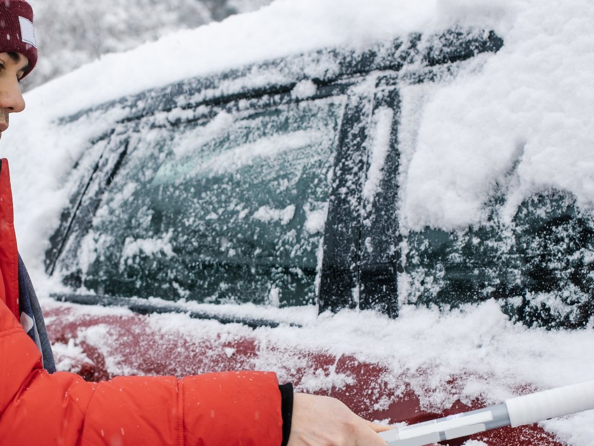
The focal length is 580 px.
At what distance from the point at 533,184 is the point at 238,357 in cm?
81

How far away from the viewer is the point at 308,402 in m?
0.98

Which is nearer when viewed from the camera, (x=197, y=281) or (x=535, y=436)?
(x=535, y=436)

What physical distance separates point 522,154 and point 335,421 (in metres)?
0.72

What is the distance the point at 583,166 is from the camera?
116cm

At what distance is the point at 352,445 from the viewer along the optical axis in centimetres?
97

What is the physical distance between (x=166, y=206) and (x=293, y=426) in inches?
47.2

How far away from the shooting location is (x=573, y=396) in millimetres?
898

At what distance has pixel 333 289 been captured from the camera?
1.44m

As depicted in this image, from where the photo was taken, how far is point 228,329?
156cm

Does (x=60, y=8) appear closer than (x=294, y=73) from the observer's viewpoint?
No

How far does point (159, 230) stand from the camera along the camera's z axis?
6.50ft

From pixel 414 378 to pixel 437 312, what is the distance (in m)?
0.17

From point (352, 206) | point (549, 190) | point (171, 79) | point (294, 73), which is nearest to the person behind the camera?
point (549, 190)

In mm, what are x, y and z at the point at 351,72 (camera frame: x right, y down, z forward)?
(154, -422, 1627)

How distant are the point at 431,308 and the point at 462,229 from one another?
19cm

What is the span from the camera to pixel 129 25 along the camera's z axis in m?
18.4

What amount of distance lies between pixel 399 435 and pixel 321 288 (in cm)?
52

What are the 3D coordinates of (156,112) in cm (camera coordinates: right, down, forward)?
(-53, -42, 225)

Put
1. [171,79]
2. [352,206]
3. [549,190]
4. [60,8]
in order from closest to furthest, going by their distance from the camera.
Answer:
[549,190]
[352,206]
[171,79]
[60,8]

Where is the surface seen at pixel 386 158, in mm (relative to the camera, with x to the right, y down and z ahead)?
(227, -162, 1459)

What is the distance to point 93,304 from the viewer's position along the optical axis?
6.82ft

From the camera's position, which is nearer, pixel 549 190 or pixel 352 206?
pixel 549 190
